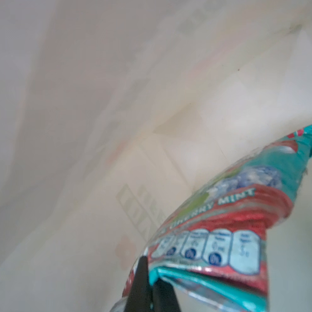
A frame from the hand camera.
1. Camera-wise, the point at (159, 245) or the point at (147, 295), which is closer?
The point at (147, 295).
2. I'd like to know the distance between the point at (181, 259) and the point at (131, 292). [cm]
2.1 cm.
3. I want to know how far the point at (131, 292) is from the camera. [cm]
7.3 cm.
